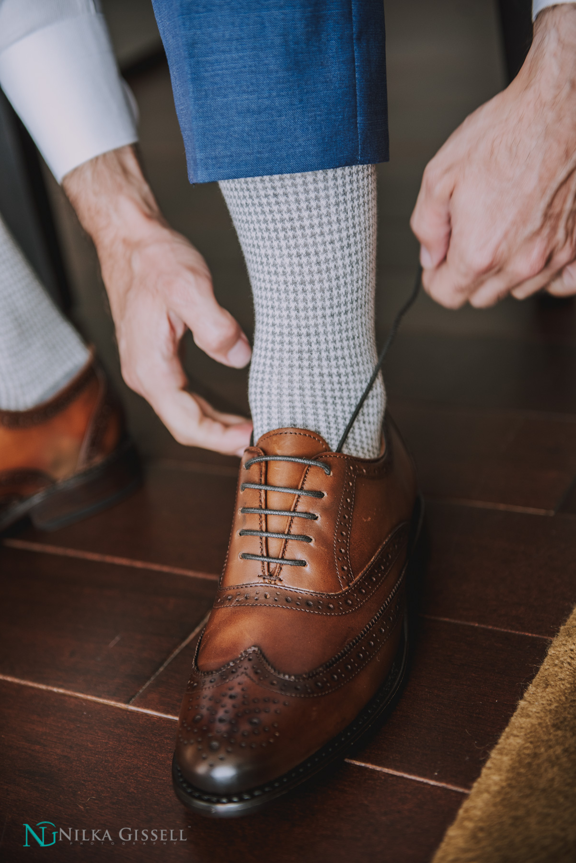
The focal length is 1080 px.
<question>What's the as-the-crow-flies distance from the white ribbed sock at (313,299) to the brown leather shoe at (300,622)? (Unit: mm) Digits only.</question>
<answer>174</answer>
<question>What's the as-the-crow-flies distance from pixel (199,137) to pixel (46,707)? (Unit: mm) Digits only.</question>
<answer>320</answer>
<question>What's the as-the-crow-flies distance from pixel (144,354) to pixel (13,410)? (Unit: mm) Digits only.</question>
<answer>172</answer>
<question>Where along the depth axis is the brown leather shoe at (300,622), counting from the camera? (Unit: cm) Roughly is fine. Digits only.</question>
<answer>55</answer>
